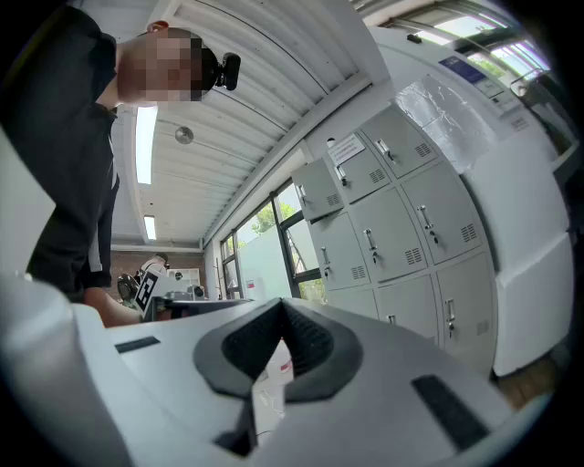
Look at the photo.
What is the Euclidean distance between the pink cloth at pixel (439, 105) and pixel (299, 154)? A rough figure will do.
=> I don't see a pink cloth.
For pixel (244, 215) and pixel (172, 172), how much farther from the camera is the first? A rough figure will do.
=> 1.3 m
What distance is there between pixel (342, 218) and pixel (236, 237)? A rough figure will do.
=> 3.1 m
